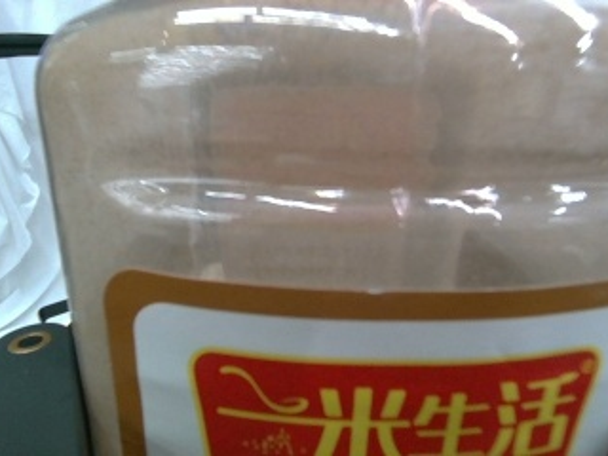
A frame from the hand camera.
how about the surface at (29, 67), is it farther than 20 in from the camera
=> yes
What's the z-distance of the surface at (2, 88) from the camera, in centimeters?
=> approx. 135.1 cm
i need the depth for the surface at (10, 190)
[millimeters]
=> approx. 1421 mm
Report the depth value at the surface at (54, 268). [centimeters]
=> approx. 158.3 cm
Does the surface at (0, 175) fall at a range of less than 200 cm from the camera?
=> yes
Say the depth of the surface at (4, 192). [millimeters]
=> approx. 1410 mm
